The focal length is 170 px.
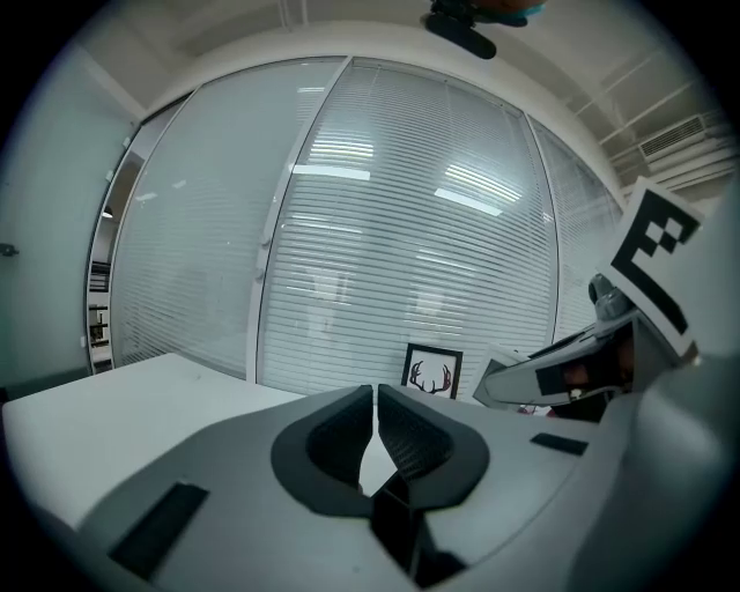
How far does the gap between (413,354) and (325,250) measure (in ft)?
1.260

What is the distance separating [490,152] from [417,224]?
1.771 feet

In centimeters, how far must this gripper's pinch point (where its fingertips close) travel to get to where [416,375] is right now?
38.8

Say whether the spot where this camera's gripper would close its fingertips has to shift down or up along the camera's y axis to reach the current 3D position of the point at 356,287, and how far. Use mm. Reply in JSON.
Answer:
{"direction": "up", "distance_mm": 83}

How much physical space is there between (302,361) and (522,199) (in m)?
1.027

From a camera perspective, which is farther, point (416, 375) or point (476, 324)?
point (476, 324)

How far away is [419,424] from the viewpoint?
6.4 cm

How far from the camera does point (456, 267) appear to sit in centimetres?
51.4

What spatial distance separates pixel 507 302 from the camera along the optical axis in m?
0.530

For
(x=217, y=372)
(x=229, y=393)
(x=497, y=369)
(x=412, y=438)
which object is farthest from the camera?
(x=217, y=372)

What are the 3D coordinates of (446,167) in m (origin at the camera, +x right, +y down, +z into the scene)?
(0.265, -0.468, 0.510)

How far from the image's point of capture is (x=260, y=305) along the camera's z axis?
0.460 meters

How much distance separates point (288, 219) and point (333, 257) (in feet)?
0.617

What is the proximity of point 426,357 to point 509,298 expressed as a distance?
0.385 metres

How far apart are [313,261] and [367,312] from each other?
0.695 feet

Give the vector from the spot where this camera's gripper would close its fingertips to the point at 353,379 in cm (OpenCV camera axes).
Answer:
(-6.6, 19.3, 38.2)

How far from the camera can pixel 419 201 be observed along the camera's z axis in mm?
503

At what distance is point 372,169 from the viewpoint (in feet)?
1.608

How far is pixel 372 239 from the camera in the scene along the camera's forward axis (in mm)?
493

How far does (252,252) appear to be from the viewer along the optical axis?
457 mm

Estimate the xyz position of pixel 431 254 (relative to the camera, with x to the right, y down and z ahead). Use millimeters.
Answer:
(180, -130, 507)

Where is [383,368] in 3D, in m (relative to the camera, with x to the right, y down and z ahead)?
(0.032, 0.211, 0.499)

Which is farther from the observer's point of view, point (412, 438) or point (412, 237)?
point (412, 237)

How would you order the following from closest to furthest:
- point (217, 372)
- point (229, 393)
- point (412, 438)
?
1. point (412, 438)
2. point (229, 393)
3. point (217, 372)

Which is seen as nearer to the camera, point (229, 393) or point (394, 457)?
point (394, 457)

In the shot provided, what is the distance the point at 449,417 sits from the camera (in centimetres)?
6.1

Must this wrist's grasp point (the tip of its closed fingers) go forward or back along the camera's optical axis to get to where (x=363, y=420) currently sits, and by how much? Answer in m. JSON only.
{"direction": "back", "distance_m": 0.021}
